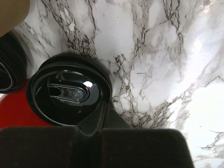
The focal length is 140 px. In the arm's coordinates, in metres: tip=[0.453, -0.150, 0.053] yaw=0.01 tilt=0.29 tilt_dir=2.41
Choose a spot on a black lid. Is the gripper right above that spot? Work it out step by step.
Black lid: pixel (66, 94)
Going straight down, the gripper lands at: (109, 95)
Offset right in the image ≈ -0.051 m
Offset up in the image ≈ -0.002 m
Image right, in the arm's axes = (cos(yaw), sin(yaw)) = (cos(0.01), sin(0.01)) = (1.000, 0.010)
Image up, in the arm's axes = (-sin(yaw), cos(yaw)) = (-0.010, 1.000)
Move = offset right · image right + offset up · image up = -0.051 · (1.000, 0.010) + (-0.002) · (-0.010, 1.000) = (-0.051, -0.003) m
Target = tip + move = (0.453, -0.150) + (-0.051, -0.003) = (0.402, -0.153) m
Distance to move = √((-0.051)² + (-0.003)²) = 0.051 m
Lined up (within 0.02 m)? 0.051 ≥ 0.02, so no
